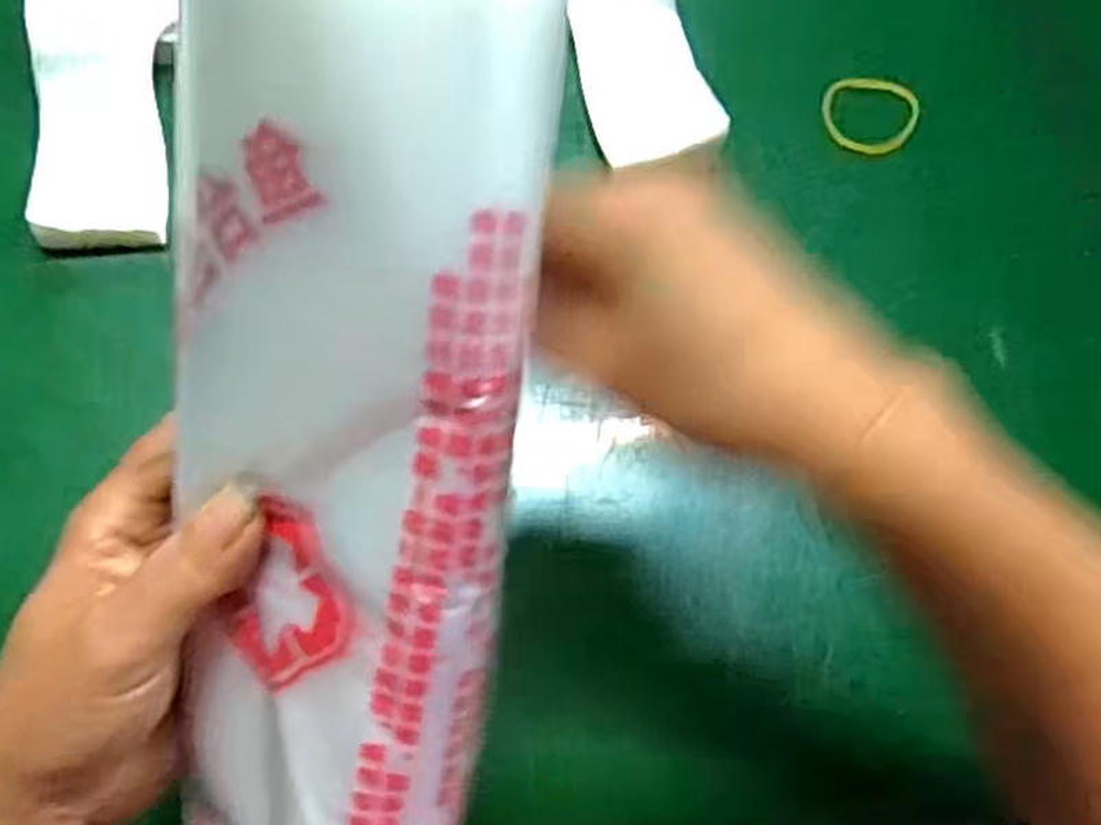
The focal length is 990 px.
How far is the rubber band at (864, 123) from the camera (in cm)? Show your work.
Edges: (819, 117), (922, 117)
True span ≈ 5.0 cm
Span in the image = 922 − 819 = 103 px
Distance from the camera = focal length × true span / span in the image = 990 × 5.0 / 103 = 48.1 cm
